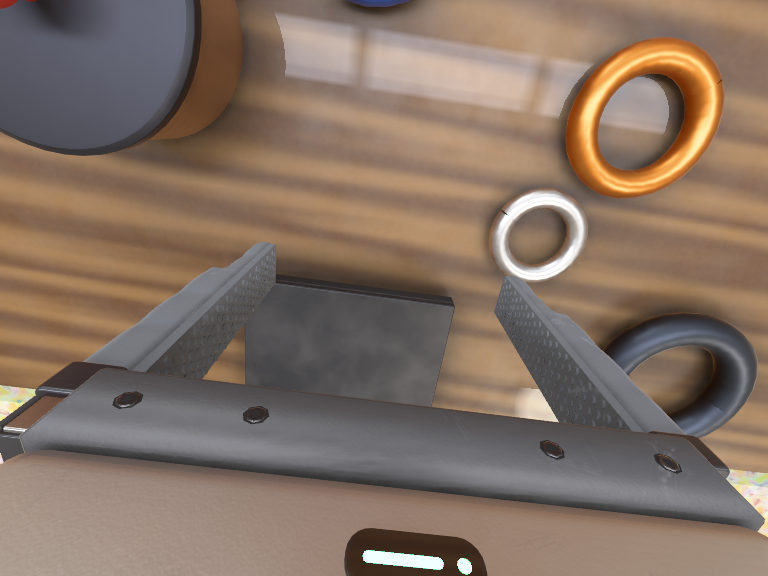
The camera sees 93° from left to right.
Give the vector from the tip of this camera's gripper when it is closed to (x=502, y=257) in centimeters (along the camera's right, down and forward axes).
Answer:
(10.7, -2.3, 12.8)

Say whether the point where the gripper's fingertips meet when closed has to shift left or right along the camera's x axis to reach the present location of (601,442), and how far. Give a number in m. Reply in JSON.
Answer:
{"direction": "right", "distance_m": 0.043}

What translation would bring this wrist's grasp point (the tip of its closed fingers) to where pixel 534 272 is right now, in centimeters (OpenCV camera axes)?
(13.9, -1.0, 13.4)

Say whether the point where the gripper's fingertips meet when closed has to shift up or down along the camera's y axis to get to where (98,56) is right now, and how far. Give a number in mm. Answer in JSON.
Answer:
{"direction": "up", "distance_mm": 126}

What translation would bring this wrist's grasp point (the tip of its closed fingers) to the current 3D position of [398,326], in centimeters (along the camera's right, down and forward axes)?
(1.1, 4.2, 14.4)

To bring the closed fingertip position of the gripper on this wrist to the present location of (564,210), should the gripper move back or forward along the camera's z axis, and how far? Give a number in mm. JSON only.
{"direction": "forward", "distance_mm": 112}

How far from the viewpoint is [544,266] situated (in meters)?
0.343

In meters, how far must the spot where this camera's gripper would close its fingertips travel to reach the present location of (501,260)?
0.169

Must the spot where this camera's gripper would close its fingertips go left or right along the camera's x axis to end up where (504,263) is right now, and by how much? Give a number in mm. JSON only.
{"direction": "right", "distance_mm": 110}

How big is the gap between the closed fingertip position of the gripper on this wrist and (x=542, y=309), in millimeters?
83

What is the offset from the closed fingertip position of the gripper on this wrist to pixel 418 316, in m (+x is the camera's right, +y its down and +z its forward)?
(0.030, 0.032, 0.139)

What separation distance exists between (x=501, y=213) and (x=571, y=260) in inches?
3.18

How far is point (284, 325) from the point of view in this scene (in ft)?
1.158

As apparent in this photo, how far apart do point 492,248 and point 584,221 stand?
0.270 ft

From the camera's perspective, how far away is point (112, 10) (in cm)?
19.7

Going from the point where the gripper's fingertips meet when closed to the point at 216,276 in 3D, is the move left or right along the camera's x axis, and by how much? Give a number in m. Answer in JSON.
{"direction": "left", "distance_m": 0.072}

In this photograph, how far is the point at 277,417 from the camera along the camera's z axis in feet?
0.229

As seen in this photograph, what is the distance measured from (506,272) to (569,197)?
84mm

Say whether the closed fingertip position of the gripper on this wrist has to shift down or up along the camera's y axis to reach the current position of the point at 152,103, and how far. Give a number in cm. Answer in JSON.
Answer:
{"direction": "up", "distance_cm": 10.4}

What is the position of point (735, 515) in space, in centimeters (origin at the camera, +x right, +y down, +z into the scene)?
(6.2, 4.0, 6.4)
